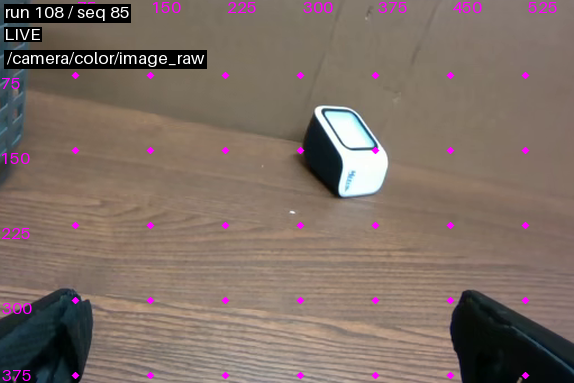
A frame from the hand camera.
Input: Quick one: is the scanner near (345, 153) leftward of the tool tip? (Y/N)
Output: N
